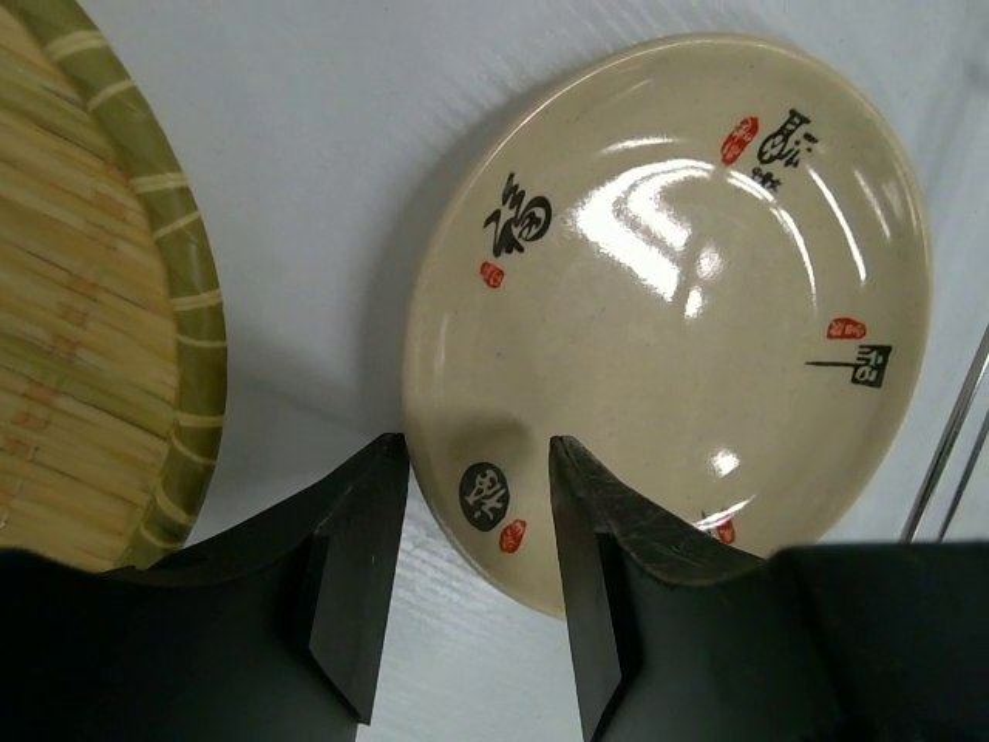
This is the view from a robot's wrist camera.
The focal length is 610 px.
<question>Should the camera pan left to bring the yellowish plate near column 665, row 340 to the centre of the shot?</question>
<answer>no</answer>
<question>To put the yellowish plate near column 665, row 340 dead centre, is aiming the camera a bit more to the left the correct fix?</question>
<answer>no</answer>
